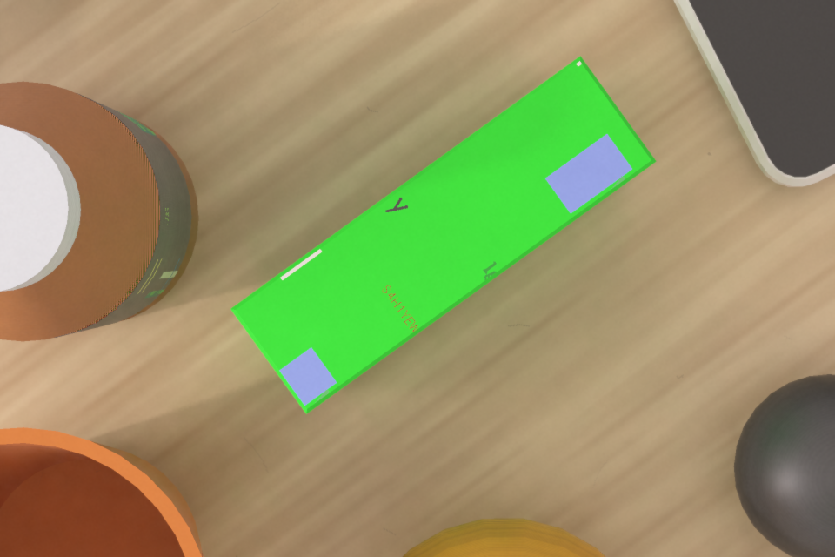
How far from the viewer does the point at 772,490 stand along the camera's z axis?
0.437 meters

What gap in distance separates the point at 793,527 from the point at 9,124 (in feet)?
0.616

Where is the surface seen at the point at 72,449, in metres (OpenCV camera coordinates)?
(-0.067, 0.033, 0.393)

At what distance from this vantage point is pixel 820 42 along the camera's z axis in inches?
18.23

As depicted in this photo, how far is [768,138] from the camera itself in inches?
18.24

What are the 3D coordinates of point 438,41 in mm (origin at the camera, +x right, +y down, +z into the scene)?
(5, -55, 472)

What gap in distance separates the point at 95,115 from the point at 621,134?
0.103 m

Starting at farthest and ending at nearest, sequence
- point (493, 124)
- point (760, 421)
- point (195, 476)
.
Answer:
point (195, 476), point (760, 421), point (493, 124)

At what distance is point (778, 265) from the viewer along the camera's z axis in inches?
18.58

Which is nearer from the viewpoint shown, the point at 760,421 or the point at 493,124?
the point at 493,124

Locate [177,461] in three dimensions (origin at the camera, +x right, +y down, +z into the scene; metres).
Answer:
(-0.056, 0.043, 0.473)

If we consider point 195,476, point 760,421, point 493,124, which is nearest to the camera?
point 493,124

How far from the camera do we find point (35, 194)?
0.358 meters

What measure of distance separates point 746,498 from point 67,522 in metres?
0.156

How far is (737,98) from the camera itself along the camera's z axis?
0.463m

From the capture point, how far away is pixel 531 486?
1.552 feet

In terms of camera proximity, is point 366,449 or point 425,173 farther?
point 366,449

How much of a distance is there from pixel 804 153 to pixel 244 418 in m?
0.143

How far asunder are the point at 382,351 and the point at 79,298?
6.0cm

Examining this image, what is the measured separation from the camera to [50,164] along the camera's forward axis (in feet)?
1.174

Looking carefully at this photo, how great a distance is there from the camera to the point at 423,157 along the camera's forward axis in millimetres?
472

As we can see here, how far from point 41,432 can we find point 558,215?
11.0 centimetres
